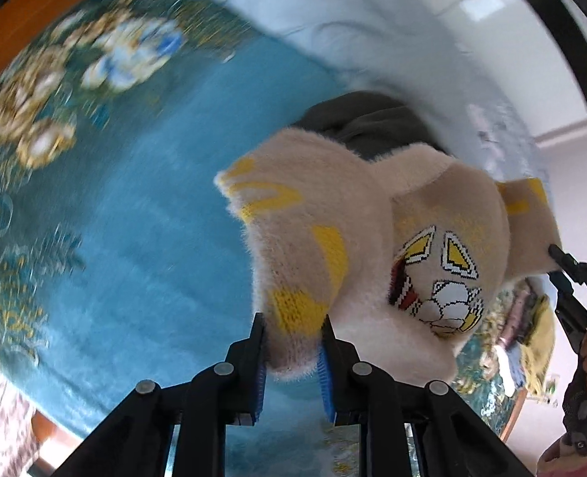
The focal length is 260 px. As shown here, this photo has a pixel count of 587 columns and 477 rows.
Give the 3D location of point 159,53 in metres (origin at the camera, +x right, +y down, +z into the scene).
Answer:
(-0.194, -0.278, 0.264)

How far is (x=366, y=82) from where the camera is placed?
14.81 inches

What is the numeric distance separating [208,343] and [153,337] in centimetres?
6.5

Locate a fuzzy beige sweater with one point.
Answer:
(373, 236)

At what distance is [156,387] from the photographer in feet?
0.205

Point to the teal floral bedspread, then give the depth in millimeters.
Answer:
(132, 236), 243 millimeters

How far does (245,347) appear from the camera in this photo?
8.8 centimetres

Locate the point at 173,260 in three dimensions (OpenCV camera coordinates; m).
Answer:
(-0.133, 0.023, 0.260)

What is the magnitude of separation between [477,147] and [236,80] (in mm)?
507

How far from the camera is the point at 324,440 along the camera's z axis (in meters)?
0.291

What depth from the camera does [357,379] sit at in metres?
0.068

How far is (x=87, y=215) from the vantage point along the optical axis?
221mm

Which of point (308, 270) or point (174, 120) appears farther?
point (174, 120)

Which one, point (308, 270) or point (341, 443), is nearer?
point (308, 270)

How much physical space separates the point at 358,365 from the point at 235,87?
14.40 inches

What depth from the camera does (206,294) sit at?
0.890 ft

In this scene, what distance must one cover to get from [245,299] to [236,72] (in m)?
0.322

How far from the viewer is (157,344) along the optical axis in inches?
9.40

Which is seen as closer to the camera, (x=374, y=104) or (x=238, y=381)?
(x=238, y=381)
